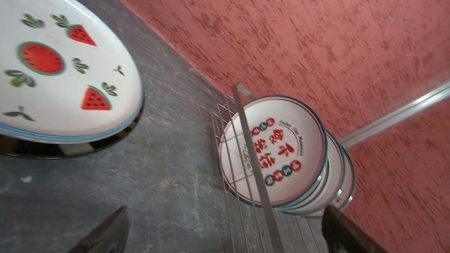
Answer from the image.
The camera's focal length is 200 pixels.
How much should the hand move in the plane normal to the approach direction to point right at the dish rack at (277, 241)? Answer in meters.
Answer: Right 0.062 meters, down 0.147 meters
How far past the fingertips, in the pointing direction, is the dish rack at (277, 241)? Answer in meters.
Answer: Around 0.076 meters
